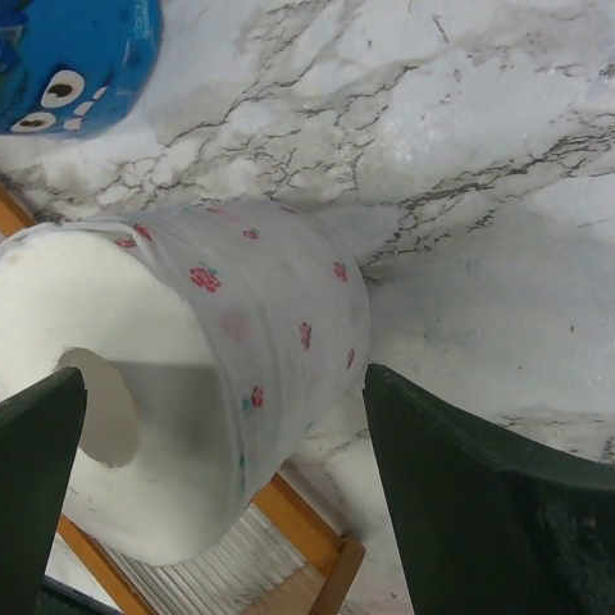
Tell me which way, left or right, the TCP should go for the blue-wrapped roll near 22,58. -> left
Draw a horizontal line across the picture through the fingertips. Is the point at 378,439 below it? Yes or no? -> Yes
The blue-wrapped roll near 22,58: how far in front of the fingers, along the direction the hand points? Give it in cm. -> 11.4
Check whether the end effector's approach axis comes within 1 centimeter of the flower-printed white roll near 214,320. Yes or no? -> No
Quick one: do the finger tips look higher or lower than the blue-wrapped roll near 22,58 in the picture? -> Lower
